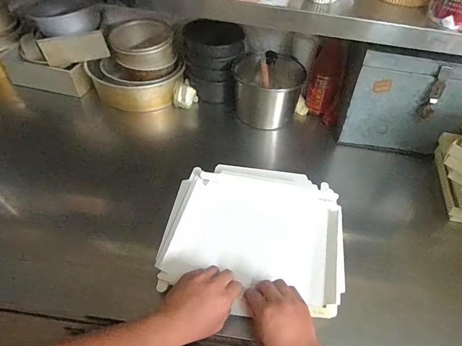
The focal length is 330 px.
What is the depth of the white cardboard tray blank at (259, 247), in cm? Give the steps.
Edges: (157, 251), (343, 250)
True size ≈ 36.8 cm
Apparent size = √((343 − 157)² + (251 − 250)²) = 186 px
Distance from the camera = focal length × true size / apparent size = 330 × 36.8 / 186 = 65.3 cm
